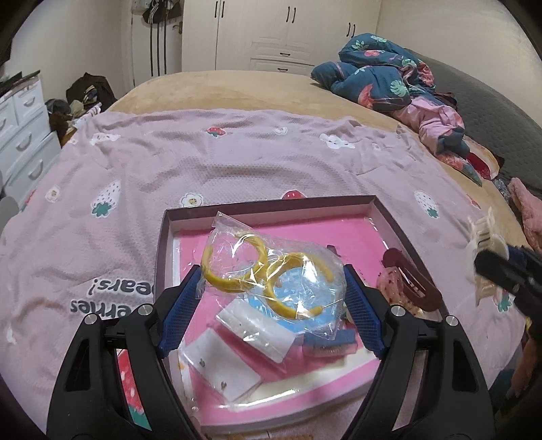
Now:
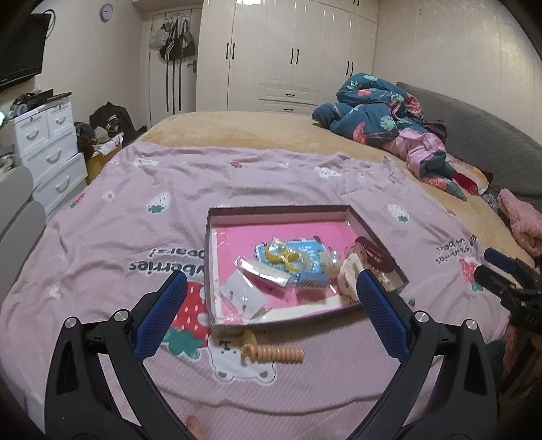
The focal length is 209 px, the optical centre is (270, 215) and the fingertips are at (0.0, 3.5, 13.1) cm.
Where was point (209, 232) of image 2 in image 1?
[165, 250]
